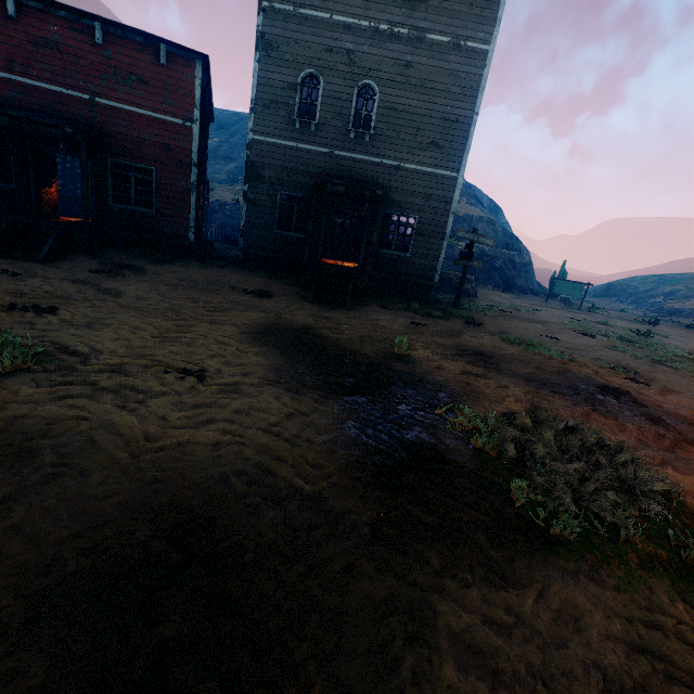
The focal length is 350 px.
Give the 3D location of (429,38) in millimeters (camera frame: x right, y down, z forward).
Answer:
(2818, -10481, 11789)

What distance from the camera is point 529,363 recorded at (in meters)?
8.27

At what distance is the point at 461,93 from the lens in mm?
12219

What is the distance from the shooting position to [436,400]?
4.95 meters

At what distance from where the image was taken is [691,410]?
270 inches

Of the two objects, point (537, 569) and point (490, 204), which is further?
point (490, 204)

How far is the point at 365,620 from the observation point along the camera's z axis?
73.6 inches

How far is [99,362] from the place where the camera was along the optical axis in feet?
13.6

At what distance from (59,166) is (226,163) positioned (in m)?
34.8

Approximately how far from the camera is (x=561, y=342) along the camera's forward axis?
39.6 ft

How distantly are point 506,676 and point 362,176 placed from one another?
13875 mm

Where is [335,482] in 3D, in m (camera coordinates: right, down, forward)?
(-0.09, 1.11, 2.86)

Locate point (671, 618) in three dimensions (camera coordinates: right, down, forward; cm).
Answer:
(208, 174, 223)

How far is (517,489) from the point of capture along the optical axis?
10.5 ft

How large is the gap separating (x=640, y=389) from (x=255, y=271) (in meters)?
11.5

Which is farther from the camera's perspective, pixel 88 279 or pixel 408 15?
pixel 408 15

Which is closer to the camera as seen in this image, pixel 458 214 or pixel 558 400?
pixel 558 400

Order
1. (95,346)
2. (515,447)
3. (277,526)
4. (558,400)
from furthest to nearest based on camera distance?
(558,400) > (95,346) > (515,447) > (277,526)

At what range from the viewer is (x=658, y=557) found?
2.75 m

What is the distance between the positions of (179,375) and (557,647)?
13.6ft

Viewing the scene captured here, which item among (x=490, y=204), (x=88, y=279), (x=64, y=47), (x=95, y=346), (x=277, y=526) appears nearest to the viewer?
(x=277, y=526)

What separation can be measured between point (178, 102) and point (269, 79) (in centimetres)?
324

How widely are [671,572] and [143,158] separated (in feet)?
51.9
